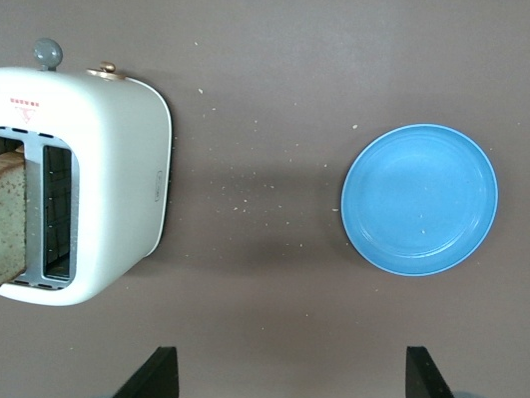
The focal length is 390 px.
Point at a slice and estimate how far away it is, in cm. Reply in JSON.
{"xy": [9, 164], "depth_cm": 32.6}
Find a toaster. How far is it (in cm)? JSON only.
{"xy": [93, 128], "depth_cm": 33.1}
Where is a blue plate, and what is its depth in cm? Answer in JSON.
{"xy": [419, 198], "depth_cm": 50.7}
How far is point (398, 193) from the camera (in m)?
0.505
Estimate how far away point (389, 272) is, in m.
0.540
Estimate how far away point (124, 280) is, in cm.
54.4
